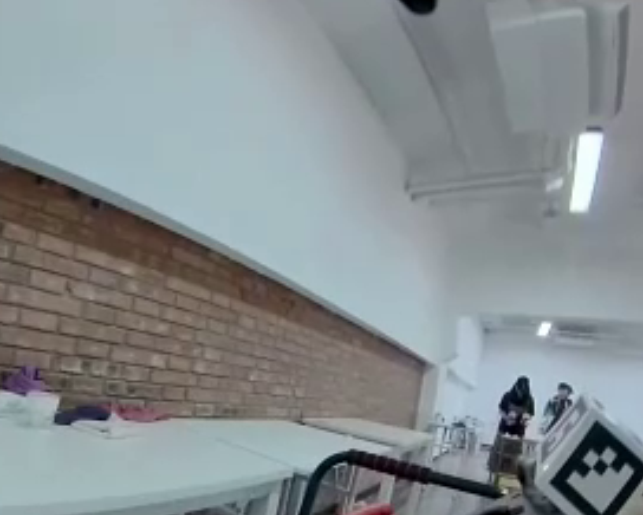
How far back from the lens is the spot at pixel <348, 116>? I'd say 242.2 cm.
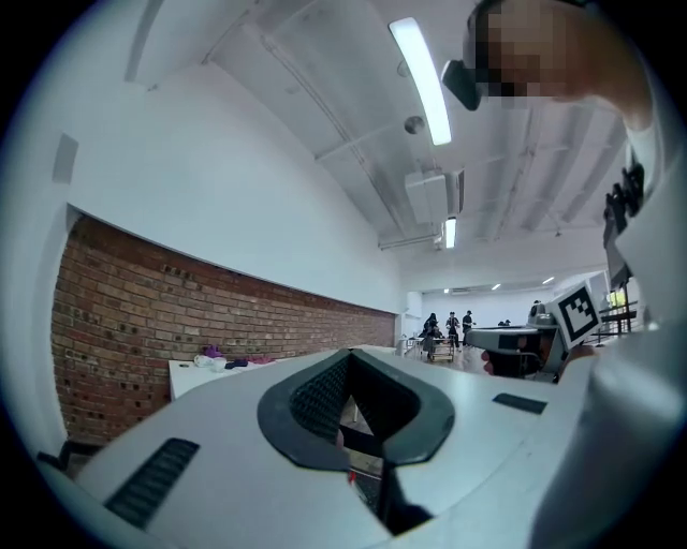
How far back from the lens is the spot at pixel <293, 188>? I'd say 148.6 cm.
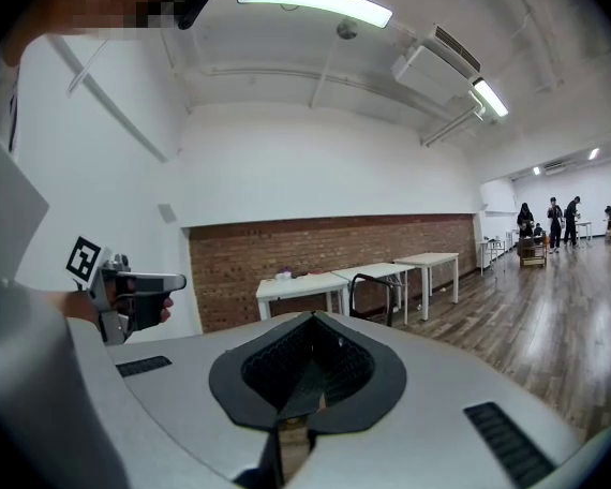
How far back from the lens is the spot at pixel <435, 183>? I'd say 231.1 cm.
